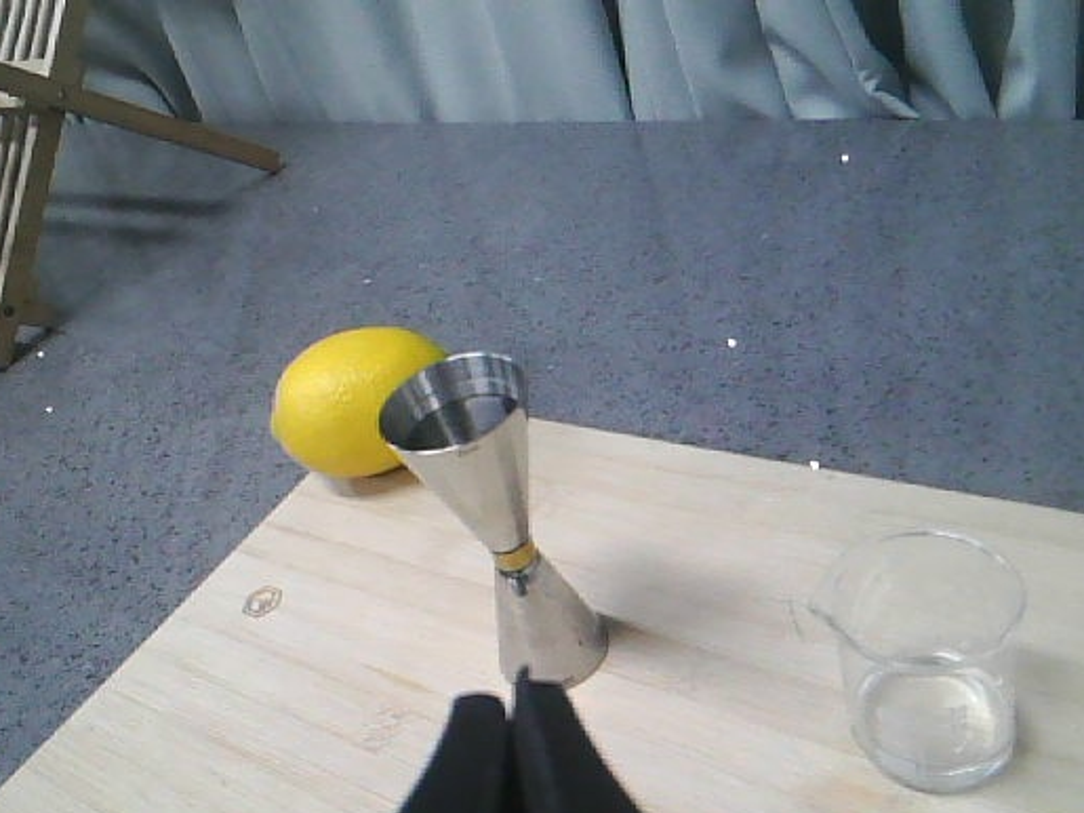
Which sits closer to the camera, the lemon or the cup at 939,715, in this frame?
a. the cup
b. the lemon

a

What is the longest measurement of the cup at 939,715?
a. 0.07 m
b. 0.16 m

a

